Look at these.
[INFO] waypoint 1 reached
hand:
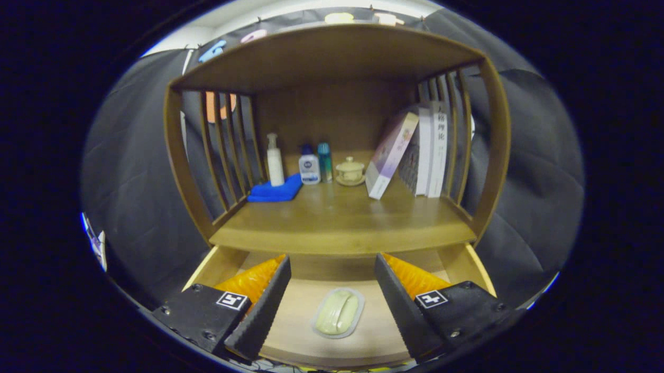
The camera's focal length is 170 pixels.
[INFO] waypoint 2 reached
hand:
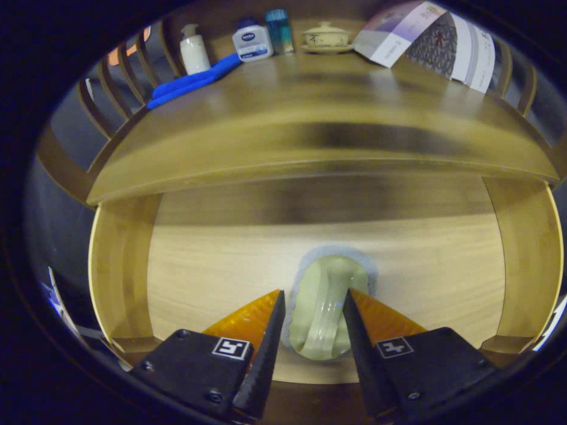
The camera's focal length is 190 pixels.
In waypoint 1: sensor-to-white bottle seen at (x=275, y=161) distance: 0.50m
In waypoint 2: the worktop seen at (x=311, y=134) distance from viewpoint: 0.10m
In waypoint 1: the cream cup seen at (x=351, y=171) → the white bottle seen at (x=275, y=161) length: 0.23m
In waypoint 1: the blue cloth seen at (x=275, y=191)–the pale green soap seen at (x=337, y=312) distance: 0.36m
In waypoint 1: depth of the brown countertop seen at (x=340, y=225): 0.31m
